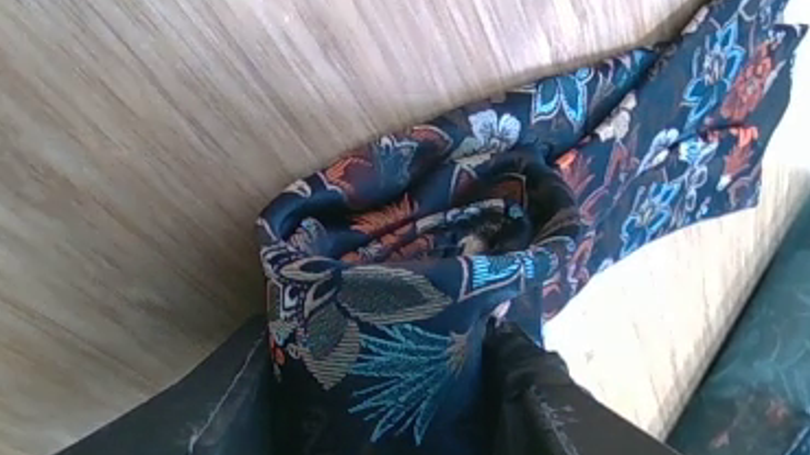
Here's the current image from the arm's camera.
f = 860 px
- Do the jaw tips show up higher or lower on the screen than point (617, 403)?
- The jaw tips are higher in the frame.
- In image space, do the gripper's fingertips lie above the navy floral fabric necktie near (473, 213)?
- No.
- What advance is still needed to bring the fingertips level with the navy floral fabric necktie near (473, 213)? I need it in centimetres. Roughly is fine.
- About 2cm along the axis.
